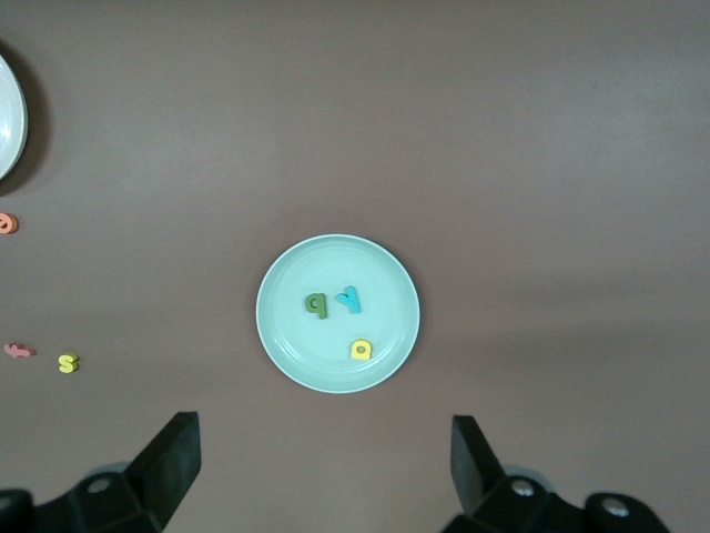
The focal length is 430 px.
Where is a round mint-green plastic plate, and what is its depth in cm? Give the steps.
Location: (306, 344)
Endpoints: (256, 313), (418, 313)
Size in the image = 418 - 256 = 162 px
True size ~ 19.8 cm
Depth = focal length * true size / size in the image = 430 * 19.8 / 162 = 52.6 cm
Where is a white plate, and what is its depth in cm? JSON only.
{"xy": [16, 130], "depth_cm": 50.6}
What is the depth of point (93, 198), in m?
0.54
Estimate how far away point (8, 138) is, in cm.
51.1
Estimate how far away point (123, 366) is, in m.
0.57
